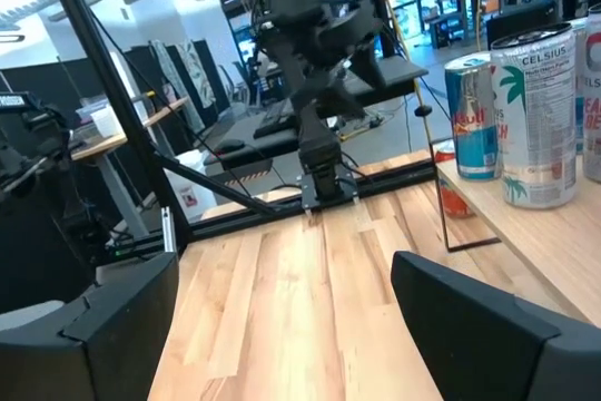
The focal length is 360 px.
Operator: How far does the hand need to go straight ahead to be even with the white can at x=598, y=81? Answer in a sentence.
Robot: Along where the gripper points, the separation between its tips and the white can at x=598, y=81 is 226 mm.
Operator: Estimate the vertical offset, in the gripper's own frame, from the end-effector axis to the white can at x=598, y=81. Answer in a sentence.
Robot: In the wrist camera image, the vertical offset of the white can at x=598, y=81 from the gripper's pointing line is 46 mm up.
Operator: Tell me which way, left or right, the TCP should go for the white can at x=598, y=81. Answer in a sentence.
Robot: Compared with the jaws, the white can at x=598, y=81 is off to the right.
